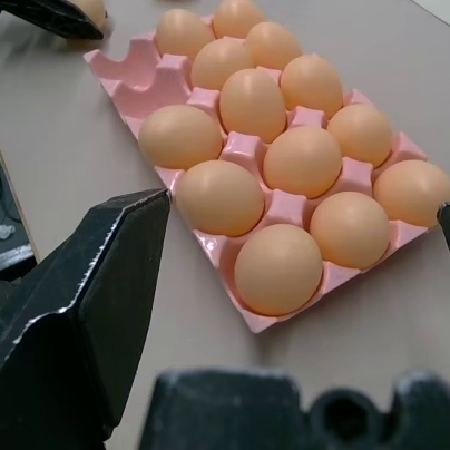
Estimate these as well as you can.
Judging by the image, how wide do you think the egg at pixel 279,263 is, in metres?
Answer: 0.042
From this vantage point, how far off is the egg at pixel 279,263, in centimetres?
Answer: 19.1
